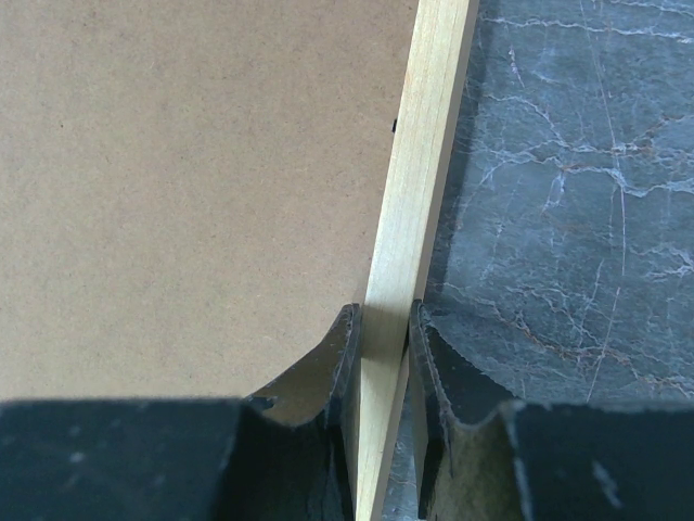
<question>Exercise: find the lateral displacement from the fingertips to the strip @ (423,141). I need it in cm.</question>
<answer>My estimate is 1 centimetre right.</answer>
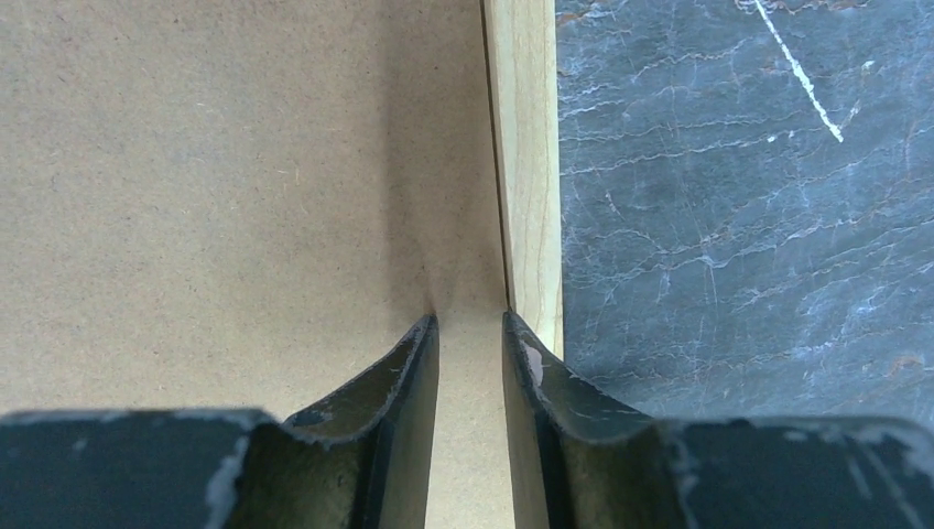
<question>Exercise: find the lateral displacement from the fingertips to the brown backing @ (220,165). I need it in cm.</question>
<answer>My estimate is 6 centimetres left.</answer>
